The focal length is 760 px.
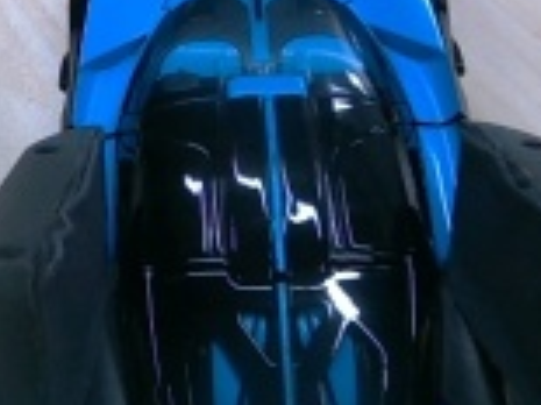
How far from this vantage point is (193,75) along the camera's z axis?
11.4cm

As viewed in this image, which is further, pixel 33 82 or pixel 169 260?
pixel 33 82

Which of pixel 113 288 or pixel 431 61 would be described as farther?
pixel 431 61

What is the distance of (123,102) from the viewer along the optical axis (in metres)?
0.117

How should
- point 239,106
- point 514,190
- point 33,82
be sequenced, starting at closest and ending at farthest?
point 514,190 → point 239,106 → point 33,82

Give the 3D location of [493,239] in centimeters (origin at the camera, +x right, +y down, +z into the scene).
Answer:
(2.3, 0.4, 8.3)

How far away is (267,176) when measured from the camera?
0.102 m

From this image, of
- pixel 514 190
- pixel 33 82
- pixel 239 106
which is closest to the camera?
pixel 514 190

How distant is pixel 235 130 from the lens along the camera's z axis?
10.5 cm

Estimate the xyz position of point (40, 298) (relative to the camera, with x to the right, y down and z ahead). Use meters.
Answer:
(-0.021, 0.009, 0.068)

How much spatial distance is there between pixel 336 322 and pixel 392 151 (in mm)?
24

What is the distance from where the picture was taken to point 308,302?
0.096 m

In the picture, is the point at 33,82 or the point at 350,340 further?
the point at 33,82

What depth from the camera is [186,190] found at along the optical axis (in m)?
0.094

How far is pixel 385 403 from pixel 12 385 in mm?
46

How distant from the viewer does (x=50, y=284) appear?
7.0cm

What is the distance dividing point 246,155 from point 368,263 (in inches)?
0.85

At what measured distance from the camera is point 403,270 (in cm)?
8.6

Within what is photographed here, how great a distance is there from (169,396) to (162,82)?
0.048 m

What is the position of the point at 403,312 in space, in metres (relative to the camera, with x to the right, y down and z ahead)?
(0.015, 0.012, 0.090)

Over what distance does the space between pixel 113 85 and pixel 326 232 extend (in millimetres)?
45

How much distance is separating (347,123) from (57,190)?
0.045 metres

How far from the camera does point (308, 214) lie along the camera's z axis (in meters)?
0.100
